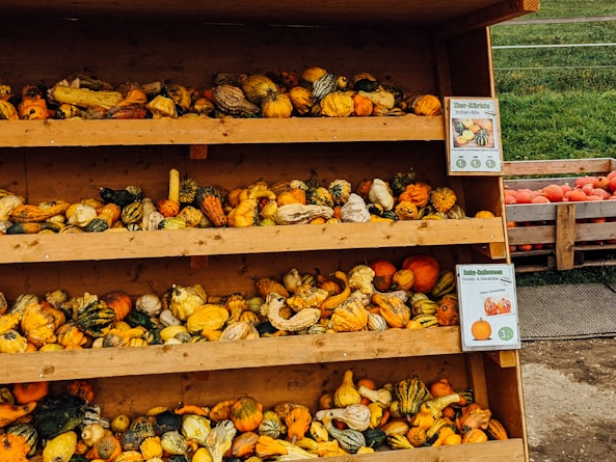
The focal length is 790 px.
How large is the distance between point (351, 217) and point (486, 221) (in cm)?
64

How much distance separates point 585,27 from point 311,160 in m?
23.1

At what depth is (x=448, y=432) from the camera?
152 inches

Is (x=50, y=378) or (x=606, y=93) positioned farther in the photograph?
(x=606, y=93)

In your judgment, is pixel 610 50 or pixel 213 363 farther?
pixel 610 50

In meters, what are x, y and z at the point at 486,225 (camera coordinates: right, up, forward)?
(0.85, 0.03, 3.76)

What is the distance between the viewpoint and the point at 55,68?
403 cm

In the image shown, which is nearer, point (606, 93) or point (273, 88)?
point (273, 88)

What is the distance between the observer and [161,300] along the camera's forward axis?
4098 mm

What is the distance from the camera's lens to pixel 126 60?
407cm

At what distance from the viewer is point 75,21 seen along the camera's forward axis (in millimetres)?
4027

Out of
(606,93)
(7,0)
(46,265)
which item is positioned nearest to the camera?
(7,0)

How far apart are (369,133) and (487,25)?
753 millimetres

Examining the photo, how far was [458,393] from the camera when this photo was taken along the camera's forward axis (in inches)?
163

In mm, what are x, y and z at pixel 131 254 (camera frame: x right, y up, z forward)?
(-771, -103, 3503)

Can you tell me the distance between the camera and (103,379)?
4.09 metres

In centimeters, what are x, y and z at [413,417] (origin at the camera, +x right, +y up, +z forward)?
(52, -92, 394)

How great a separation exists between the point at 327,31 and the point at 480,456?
2.29 meters

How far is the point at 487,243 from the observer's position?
381cm

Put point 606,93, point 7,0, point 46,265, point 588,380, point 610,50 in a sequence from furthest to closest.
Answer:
point 610,50 > point 606,93 > point 588,380 > point 46,265 > point 7,0

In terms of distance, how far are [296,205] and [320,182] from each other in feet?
1.66

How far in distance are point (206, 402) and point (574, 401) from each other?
2.52m

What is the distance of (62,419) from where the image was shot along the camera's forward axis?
382 cm
